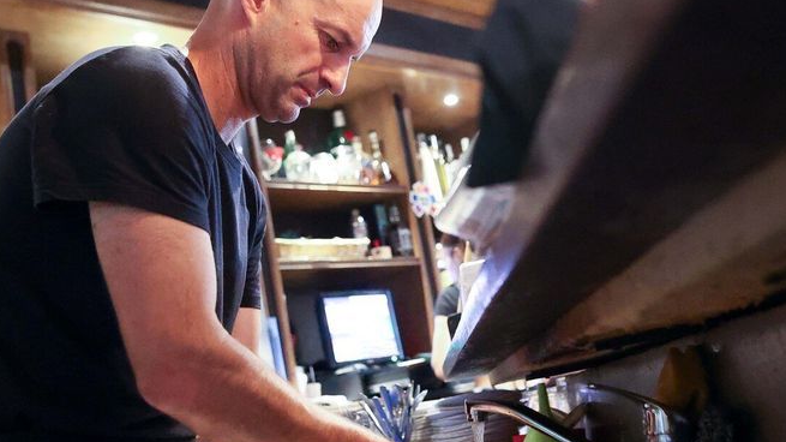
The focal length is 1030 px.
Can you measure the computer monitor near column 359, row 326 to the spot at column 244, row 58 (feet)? 7.3 feet
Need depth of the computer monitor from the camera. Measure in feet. 12.8 feet
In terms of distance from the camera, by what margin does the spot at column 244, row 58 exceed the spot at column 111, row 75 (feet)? 1.3 feet
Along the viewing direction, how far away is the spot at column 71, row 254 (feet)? 4.5 feet
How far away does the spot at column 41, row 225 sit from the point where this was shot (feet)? 4.5 feet
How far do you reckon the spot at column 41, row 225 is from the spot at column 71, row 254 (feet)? 0.2 feet
